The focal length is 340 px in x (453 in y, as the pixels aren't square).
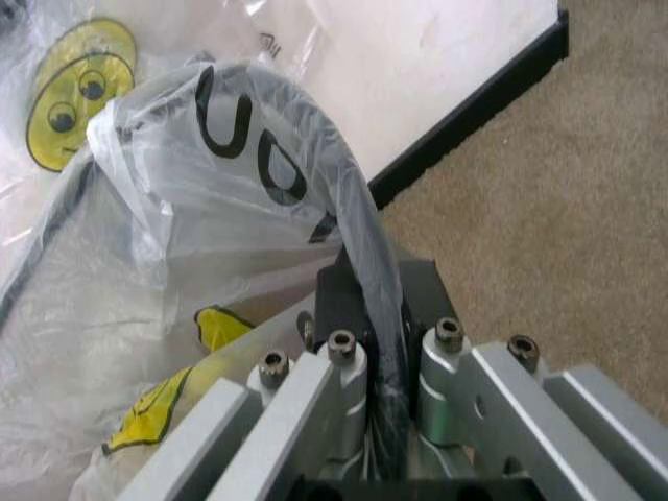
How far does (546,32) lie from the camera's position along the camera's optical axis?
48.3 cm

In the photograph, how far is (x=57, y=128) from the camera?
32.3 centimetres

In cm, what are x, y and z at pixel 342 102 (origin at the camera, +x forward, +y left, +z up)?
(45.3, -1.6, 15.2)

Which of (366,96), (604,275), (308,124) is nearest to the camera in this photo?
(308,124)

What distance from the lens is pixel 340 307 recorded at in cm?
10.4

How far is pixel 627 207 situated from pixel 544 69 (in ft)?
0.684

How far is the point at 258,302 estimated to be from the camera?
159mm

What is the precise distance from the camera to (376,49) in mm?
428

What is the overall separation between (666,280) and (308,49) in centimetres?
42.4

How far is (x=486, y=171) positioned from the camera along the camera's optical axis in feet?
1.639

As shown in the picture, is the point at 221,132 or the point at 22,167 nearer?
the point at 221,132

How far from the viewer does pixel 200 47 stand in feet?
1.171

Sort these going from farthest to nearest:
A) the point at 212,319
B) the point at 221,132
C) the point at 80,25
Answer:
the point at 80,25
the point at 212,319
the point at 221,132

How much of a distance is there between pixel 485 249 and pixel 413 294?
0.395 meters

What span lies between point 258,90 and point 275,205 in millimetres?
36

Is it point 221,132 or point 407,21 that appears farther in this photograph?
point 407,21

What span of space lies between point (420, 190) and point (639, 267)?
0.912 feet

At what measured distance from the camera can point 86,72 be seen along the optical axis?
32.5 cm

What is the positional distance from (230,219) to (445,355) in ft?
0.341

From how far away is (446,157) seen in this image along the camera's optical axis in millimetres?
543

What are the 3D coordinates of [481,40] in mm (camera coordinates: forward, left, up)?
(462, -208, 221)

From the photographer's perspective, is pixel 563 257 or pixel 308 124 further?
pixel 563 257

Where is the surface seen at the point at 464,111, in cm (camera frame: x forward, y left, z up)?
(50.9, -20.3, 16.2)
